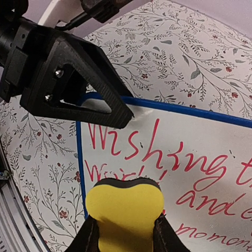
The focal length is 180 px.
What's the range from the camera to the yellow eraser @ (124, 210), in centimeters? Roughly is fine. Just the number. 8
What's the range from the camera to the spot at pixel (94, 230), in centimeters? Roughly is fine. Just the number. 8
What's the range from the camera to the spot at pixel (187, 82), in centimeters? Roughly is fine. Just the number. 36
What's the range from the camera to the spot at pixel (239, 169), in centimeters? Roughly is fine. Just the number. 14
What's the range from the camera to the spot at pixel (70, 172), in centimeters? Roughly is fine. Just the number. 32
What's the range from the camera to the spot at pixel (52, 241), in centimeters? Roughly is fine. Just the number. 26
